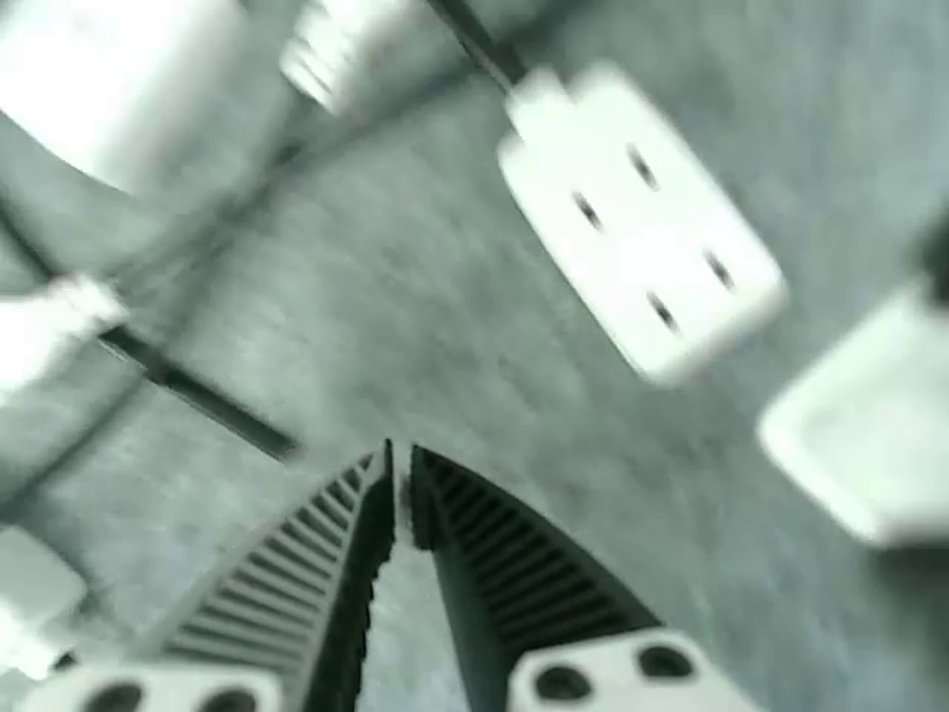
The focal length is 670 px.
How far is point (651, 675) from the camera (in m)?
0.07
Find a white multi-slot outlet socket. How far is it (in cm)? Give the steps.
Location: (638, 223)
Edges: (556, 263), (698, 160)
Size in pixels = sqrt((698 - 556)^2 + (263 - 160)^2) = 175 px
Physical size: about 3.0 cm
Distance = focal length * physical size / size in pixels = 670 * 3.0 / 175 = 11.5 cm
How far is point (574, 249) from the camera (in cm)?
12.1
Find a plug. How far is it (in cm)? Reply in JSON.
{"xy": [338, 49], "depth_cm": 13.5}
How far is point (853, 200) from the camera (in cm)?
13.1
